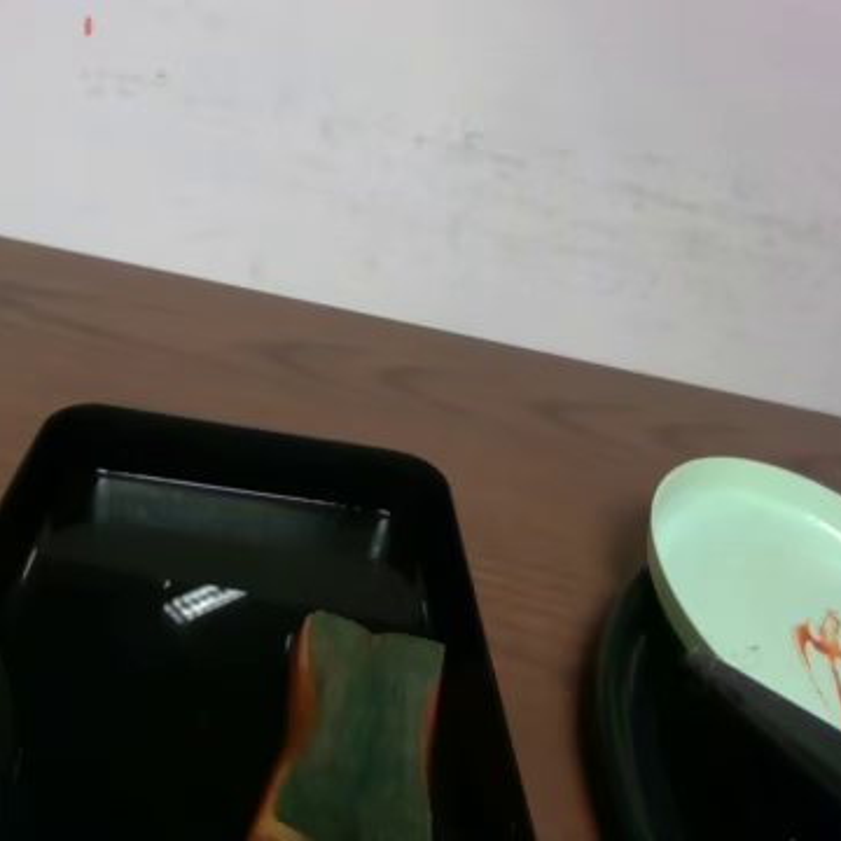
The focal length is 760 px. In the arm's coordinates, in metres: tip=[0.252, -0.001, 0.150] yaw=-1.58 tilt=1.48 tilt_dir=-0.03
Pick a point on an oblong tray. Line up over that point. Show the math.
Oblong tray: at (171, 561)
Spot straight below the gripper: below the image
Offset right in the image ≈ -0.041 m
Offset up in the image ≈ 0.188 m
Image right, in the arm's axes = (cos(yaw), sin(yaw)) = (cos(-1.58), sin(-1.58)) = (-0.009, -1.000)
Image up, in the arm's axes = (-sin(yaw), cos(yaw)) = (1.000, -0.009)
Move = offset right · image right + offset up · image up = -0.041 · (-0.009, -1.000) + 0.188 · (1.000, -0.009) = (0.188, 0.039) m
Goal = tip + move = (0.252, -0.001) + (0.188, 0.039) = (0.440, 0.038) m
Distance to move = √(0.188² + 0.039²) = 0.192 m
Lined up already (within 0.02 m)? 0.192 ≥ 0.02, so no
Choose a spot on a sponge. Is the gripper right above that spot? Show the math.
Sponge: at (370, 725)
Spot straight below the gripper: below the image
Offset right in the image ≈ 0.040 m
Offset up in the image ≈ 0.097 m
Image right, in the arm's axes = (cos(yaw), sin(yaw)) = (cos(-1.58), sin(-1.58)) = (-0.009, -1.000)
Image up, in the arm's axes = (-sin(yaw), cos(yaw)) = (1.000, -0.009)
Move = offset right · image right + offset up · image up = 0.040 · (-0.009, -1.000) + 0.097 · (1.000, -0.009) = (0.097, -0.041) m
Goal = tip + move = (0.252, -0.001) + (0.097, -0.041) = (0.349, -0.042) m
Distance to move = √(0.097² + (-0.041)²) = 0.105 m
Lined up (within 0.02 m)? 0.105 ≥ 0.02, so no
